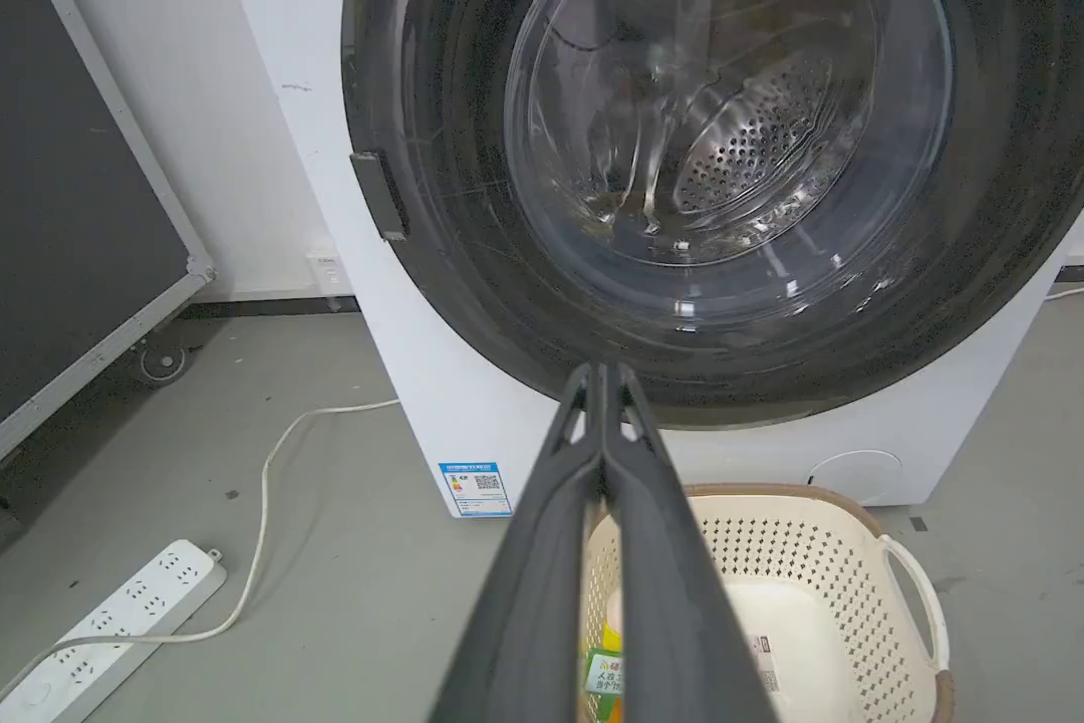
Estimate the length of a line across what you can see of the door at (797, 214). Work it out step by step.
Actual size ≈ 46.7 cm
Opposite edges: (397, 214), (1077, 214)
Size in pixels = 1077 - 397 = 680 px
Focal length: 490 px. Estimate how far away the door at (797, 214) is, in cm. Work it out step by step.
Distance from the camera = focal length * actual size / size in pixels = 490 * 46.7 / 680 = 33.7 cm
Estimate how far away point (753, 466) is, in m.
0.562
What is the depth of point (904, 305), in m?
0.377
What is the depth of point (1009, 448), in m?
0.708
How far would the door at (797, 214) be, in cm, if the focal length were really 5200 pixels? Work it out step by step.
Distance from the camera = focal length * actual size / size in pixels = 5200 * 46.7 / 680 = 357.1 cm
